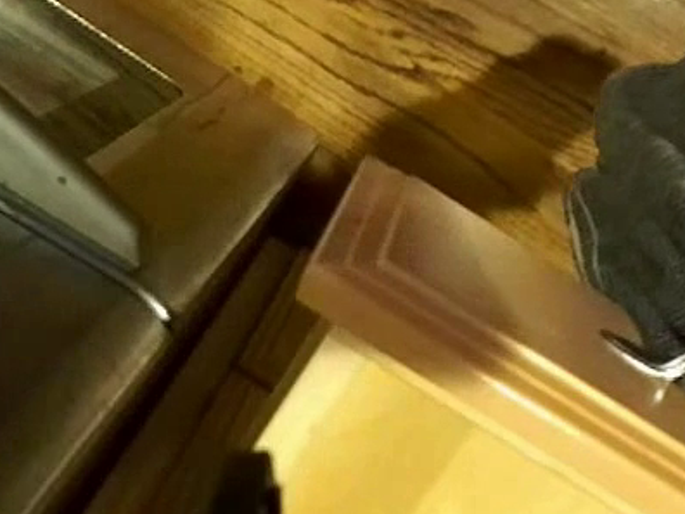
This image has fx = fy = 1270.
Taking 0.6 metres as the threshold, is the spot at (329, 37) beyond it from the camera?
Answer:
yes
Which is nearest the camera out of the spot at (253, 52) and the spot at (28, 360)? Use a full sentence.
Answer:
Comparing how far the spot at (253, 52) and the spot at (28, 360) are from the camera, the nearer is the spot at (28, 360).
what is distance of the spot at (528, 6) to the camera
Use a full sentence.
Answer:
In camera coordinates, the spot at (528, 6) has a depth of 1.22 metres.
In this image, is the spot at (348, 243) over 0.5 metres away from the camera?
Answer:
no
Which has the lower depth value, the spot at (237, 485) or the spot at (305, 113)? Use a full sentence.
Answer:
Between the spot at (237, 485) and the spot at (305, 113), the one more in the foreground is the spot at (237, 485).
Report the point-to-point distance between the spot at (28, 360) and the spot at (329, 37). Use a full sentence.
Answer:
Going straight from the spot at (28, 360) to the spot at (329, 37) covers 0.73 metres.
